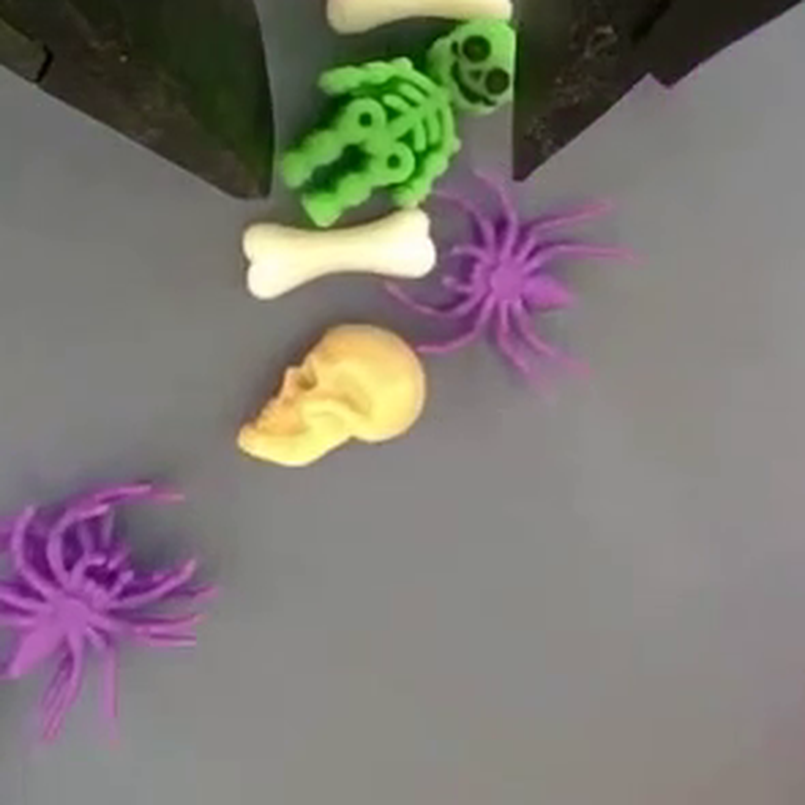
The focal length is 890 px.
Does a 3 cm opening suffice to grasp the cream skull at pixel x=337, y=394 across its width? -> yes
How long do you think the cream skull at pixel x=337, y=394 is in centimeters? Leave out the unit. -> 2.2
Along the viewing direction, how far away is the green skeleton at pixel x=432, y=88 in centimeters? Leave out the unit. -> 10.9
